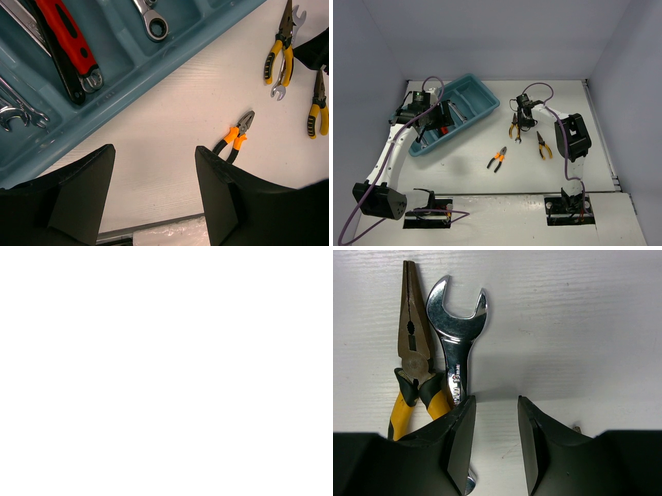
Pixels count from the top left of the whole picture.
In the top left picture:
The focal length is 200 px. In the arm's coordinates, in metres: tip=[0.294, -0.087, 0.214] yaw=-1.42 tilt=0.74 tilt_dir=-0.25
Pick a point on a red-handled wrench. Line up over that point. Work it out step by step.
Red-handled wrench: pixel (69, 31)
Spot straight below the gripper: (119, 112)
Error right in the image ≈ -0.063 m
Error up in the image ≈ 0.112 m
Image right, in the arm's axes = (cos(yaw), sin(yaw)) = (cos(-1.42), sin(-1.42)) = (0.150, -0.989)
Image up, in the arm's axes = (-sin(yaw), cos(yaw)) = (0.989, 0.150)
Move = error right * image right + error up * image up = -0.063 * (0.150, -0.989) + 0.112 * (0.989, 0.150) = (0.101, 0.079) m
Goal = tip + move = (0.294, -0.087) + (0.101, 0.079) = (0.395, -0.008) m
Length of the move = sqrt(0.101^2 + 0.079^2) = 0.128 m
Lined up before moving (within 0.02 m)? 0.128 >= 0.02, so no
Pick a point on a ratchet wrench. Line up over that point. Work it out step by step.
Ratchet wrench: pixel (152, 24)
Spot straight below the gripper: (119, 112)
Error right in the image ≈ 0.054 m
Error up in the image ≈ 0.135 m
Image right, in the arm's axes = (cos(yaw), sin(yaw)) = (cos(-1.42), sin(-1.42)) = (0.150, -0.989)
Image up, in the arm's axes = (-sin(yaw), cos(yaw)) = (0.989, 0.150)
Move = error right * image right + error up * image up = 0.054 * (0.150, -0.989) + 0.135 * (0.989, 0.150) = (0.142, -0.033) m
Goal = tip + move = (0.294, -0.087) + (0.142, -0.033) = (0.436, -0.120) m
Length of the move = sqrt(0.142^2 + (-0.033)^2) = 0.146 m
Lined up before moving (within 0.02 m)? 0.146 >= 0.02, so no
